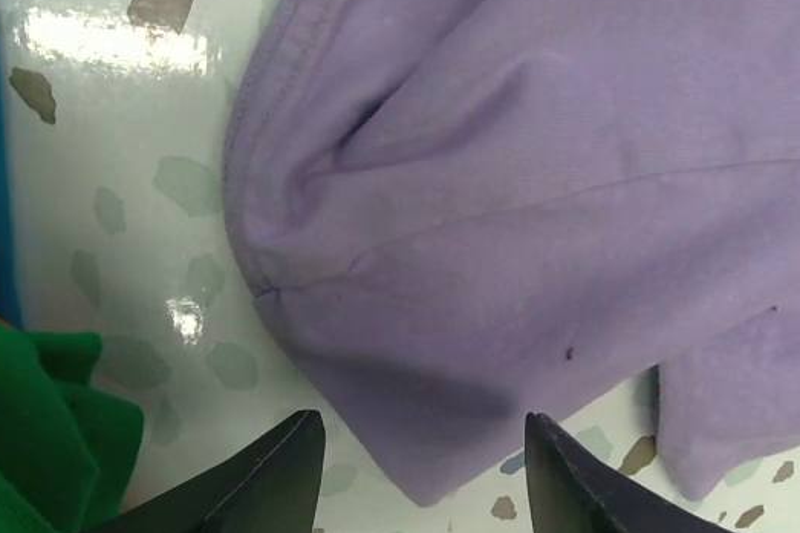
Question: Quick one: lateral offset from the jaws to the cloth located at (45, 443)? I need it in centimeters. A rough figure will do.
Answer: 7cm to the left, approximately.

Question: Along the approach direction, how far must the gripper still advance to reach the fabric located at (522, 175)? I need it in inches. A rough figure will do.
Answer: Looks like 2in.

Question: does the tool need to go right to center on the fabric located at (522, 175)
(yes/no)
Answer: yes

